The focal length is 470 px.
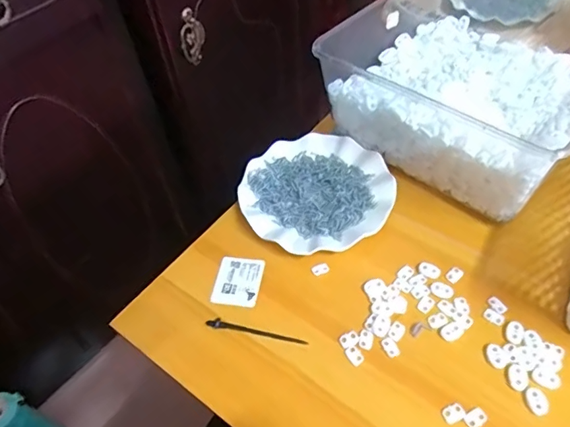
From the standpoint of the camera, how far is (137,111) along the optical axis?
31.40 inches

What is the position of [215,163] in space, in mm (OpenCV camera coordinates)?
(-145, -103, 984)

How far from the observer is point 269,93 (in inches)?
38.88

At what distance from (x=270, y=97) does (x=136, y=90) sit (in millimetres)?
310

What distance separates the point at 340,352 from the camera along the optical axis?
462 millimetres

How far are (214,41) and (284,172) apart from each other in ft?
1.11

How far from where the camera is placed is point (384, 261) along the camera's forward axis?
20.39 inches

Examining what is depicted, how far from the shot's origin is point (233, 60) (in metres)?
0.88

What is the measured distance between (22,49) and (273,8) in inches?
17.90

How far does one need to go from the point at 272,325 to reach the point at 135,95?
0.49 meters

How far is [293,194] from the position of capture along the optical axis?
0.58m

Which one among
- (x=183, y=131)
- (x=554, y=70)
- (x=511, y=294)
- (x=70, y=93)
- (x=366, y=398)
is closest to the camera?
(x=366, y=398)

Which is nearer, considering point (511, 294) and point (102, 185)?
point (511, 294)

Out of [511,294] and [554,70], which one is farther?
[554,70]

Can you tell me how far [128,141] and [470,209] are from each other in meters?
0.56

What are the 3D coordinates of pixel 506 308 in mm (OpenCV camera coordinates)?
(222, 95, 476)

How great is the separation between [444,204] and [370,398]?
248 millimetres

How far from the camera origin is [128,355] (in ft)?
3.36

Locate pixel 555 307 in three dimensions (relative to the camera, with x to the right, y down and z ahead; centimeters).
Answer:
(27.1, 9.4, 47.5)

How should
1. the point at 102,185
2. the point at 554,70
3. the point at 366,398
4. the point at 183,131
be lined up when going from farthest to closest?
the point at 183,131 → the point at 102,185 → the point at 554,70 → the point at 366,398

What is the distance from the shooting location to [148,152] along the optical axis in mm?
857

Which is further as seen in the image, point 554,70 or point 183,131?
point 183,131

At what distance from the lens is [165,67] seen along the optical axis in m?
0.78
